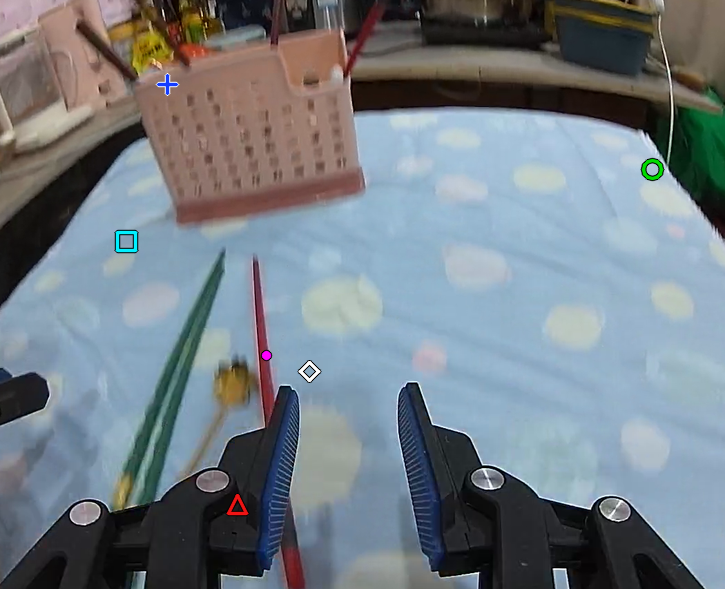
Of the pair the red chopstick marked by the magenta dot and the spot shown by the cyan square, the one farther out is the spot shown by the cyan square.
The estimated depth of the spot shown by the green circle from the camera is 0.39 metres.
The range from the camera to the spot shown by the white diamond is 0.24 metres.
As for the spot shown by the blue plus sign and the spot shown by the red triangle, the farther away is the spot shown by the blue plus sign.
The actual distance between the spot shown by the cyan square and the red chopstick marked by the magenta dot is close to 0.24 metres.
